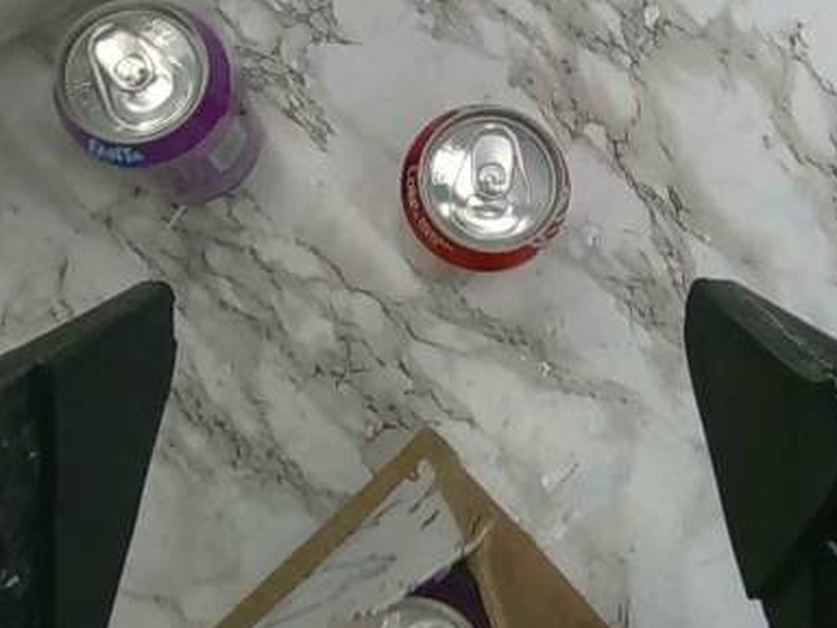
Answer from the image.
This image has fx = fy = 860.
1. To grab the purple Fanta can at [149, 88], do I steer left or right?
left
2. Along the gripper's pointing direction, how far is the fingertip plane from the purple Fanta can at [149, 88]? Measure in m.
around 0.14 m
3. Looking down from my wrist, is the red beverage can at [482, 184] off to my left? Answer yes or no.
no
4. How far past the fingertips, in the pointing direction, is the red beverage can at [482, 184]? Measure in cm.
around 12 cm
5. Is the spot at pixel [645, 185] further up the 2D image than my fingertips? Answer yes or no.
yes
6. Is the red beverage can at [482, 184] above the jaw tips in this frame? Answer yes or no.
yes
